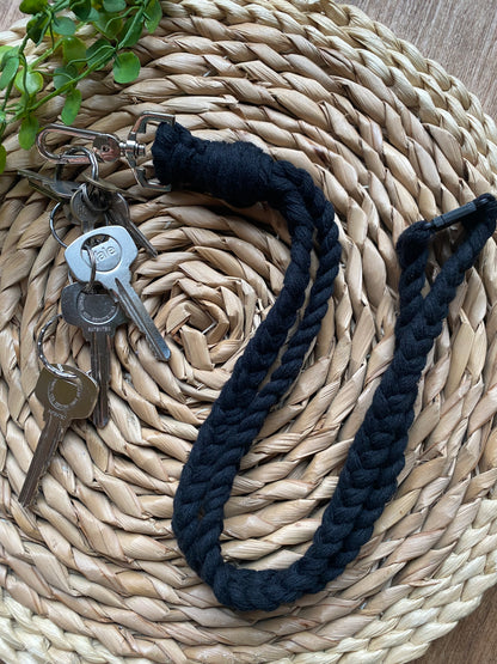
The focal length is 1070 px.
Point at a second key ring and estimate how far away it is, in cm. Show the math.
Pixel: (43, 355)
Edges: (44, 324), (59, 377)
Apparent span = sqrt((59 - 44)**2 + (377 - 324)**2) = 55 px
True span ~ 2.3 cm
Depth = focal length * true span / apparent span = 1070 * 2.3 / 55 = 44.7 cm
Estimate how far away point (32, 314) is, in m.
0.451
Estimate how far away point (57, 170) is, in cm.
44.6
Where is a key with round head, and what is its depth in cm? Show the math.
Pixel: (96, 333)
Edges: (83, 284), (106, 422)
Apparent span = sqrt((106 - 83)**2 + (422 - 284)**2) = 140 px
True span ~ 5.8 cm
Depth = focal length * true span / apparent span = 1070 * 5.8 / 140 = 44.3 cm
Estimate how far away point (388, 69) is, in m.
0.435
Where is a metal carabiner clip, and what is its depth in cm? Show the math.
Pixel: (108, 146)
Edges: (36, 142), (146, 148)
Apparent span = sqrt((146 - 36)**2 + (148 - 142)**2) = 110 px
True span ~ 4.5 cm
Depth = focal length * true span / apparent span = 1070 * 4.5 / 110 = 43.8 cm
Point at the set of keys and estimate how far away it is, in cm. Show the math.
Pixel: (87, 305)
Edges: (30, 503), (94, 158)
Apparent span = sqrt((94 - 30)**2 + (503 - 158)**2) = 351 px
True span ~ 14.5 cm
Depth = focal length * true span / apparent span = 1070 * 14.5 / 351 = 44.2 cm
